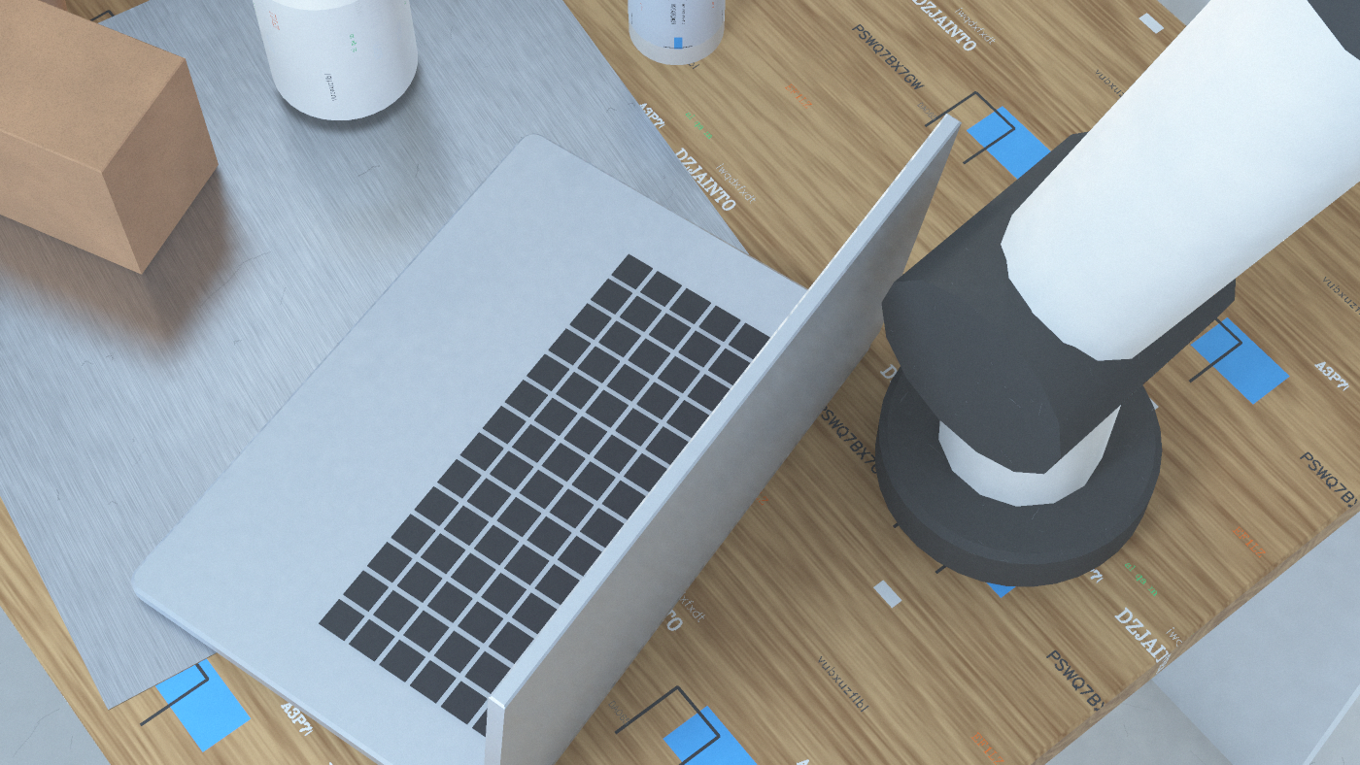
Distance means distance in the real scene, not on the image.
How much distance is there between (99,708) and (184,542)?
0.091 metres

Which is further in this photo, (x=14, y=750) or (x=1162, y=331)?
(x=14, y=750)

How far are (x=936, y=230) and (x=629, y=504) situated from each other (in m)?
0.242

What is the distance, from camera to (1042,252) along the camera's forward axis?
3.023 ft

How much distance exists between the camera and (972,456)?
1086 mm

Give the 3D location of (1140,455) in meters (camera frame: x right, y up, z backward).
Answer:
(0.231, -0.037, -1.118)

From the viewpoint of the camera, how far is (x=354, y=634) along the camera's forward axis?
3.590 ft

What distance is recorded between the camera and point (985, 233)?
0.980 meters

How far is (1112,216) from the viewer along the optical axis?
2.816ft

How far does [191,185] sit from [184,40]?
11.2 centimetres

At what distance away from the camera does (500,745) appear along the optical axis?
35.58 inches

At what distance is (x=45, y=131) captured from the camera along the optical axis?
3.734ft

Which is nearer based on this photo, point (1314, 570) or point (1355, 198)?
point (1355, 198)

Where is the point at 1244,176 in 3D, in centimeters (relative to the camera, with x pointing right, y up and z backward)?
(19.8, 7.2, -77.9)

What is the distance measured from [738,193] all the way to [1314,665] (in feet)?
2.400

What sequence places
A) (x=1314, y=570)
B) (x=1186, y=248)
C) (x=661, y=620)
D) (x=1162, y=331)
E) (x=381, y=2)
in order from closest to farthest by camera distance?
(x=1186, y=248) < (x=1162, y=331) < (x=661, y=620) < (x=381, y=2) < (x=1314, y=570)

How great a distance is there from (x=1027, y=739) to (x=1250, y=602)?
0.714m

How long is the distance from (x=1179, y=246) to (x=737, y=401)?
0.194 metres

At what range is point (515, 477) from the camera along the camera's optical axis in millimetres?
1136

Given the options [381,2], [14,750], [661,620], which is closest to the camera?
[661,620]

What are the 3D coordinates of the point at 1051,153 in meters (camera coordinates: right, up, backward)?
(0.171, 0.105, -1.023)

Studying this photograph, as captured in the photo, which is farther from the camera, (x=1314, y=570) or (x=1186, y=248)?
(x=1314, y=570)

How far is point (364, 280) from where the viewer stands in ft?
3.968
